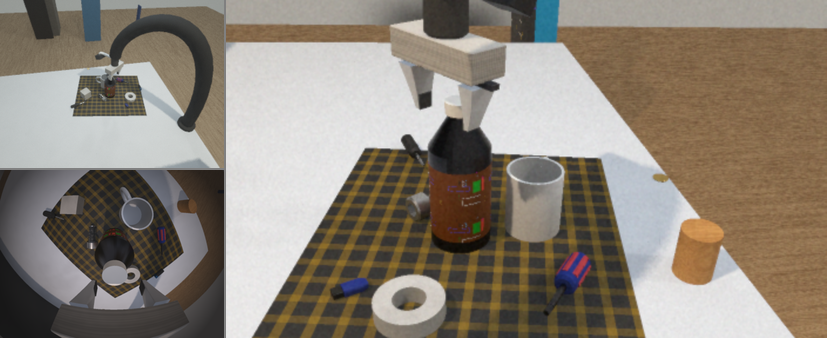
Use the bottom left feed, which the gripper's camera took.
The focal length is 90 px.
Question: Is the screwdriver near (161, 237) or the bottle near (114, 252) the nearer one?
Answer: the bottle

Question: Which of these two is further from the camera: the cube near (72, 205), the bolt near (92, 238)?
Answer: the bolt

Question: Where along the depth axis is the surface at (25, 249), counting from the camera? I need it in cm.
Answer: 26.9 centimeters

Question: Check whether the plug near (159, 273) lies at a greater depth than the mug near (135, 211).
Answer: yes

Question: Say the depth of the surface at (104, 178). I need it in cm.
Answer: 17.7 centimeters

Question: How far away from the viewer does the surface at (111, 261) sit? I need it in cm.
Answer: 10.3 centimeters

